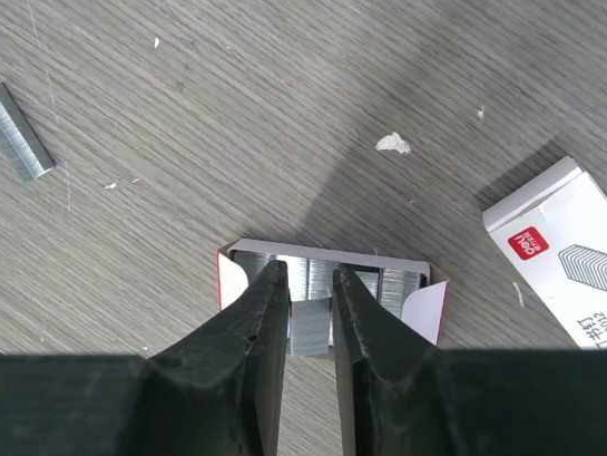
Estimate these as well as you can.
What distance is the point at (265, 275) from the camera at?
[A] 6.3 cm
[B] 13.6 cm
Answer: B
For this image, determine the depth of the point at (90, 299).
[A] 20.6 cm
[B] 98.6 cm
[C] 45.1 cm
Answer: A
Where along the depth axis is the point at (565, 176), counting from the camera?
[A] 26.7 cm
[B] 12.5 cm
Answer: B
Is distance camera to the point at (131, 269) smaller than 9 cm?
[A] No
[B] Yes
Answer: A
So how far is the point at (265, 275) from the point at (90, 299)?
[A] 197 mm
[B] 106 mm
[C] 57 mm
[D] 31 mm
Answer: B
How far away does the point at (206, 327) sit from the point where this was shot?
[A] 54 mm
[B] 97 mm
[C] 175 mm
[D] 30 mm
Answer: B
